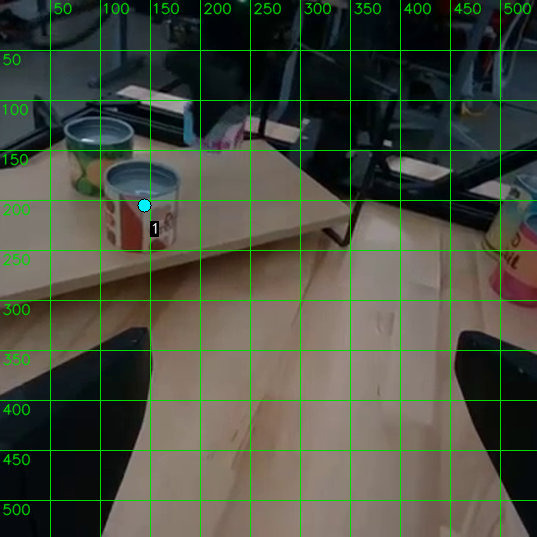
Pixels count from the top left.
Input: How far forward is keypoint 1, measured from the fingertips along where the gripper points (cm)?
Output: 29.0 cm
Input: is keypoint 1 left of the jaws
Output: yes
